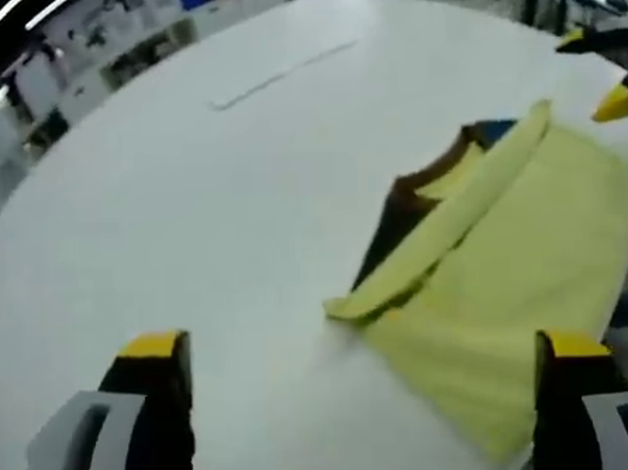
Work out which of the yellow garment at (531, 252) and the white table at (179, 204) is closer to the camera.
The yellow garment
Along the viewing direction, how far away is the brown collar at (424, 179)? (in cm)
27.0 centimetres
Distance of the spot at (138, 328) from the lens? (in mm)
253 millimetres
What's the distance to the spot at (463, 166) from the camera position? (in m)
0.271 metres
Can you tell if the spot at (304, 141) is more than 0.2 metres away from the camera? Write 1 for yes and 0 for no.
1
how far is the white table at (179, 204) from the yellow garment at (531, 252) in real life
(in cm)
37.2 centimetres
